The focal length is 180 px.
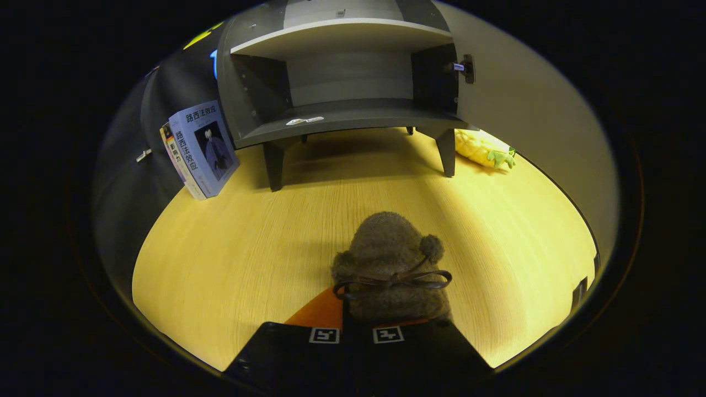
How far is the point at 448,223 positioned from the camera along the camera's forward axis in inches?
9.11

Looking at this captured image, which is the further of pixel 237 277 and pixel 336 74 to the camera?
pixel 336 74

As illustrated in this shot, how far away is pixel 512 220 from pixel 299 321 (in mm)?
327

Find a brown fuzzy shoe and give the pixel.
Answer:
(389, 259)

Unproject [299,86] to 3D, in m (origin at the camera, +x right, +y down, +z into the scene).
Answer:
(-0.162, -0.380, 0.377)

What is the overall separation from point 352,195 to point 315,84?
0.39 metres

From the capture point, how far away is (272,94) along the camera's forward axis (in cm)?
29.0

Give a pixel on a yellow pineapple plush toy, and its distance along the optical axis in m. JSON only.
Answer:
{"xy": [485, 149], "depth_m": 0.293}

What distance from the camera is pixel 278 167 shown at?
1.048 ft

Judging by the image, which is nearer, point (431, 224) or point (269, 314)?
point (269, 314)

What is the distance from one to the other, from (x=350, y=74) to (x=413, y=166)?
13.47 inches

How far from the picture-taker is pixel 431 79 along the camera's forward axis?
27.3 centimetres

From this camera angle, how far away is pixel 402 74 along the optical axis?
363 mm

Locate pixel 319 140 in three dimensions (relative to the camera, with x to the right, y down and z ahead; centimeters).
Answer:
(-12.0, -22.8, 51.3)

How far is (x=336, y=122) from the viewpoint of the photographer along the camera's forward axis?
0.22 meters

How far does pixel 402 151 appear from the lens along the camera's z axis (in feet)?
1.38

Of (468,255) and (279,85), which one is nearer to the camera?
(468,255)

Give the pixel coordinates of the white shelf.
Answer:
(342,33)

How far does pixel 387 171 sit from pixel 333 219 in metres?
0.17

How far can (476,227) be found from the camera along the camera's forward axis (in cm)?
21.9

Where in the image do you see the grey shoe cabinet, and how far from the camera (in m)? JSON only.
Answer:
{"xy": [342, 118], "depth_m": 0.224}
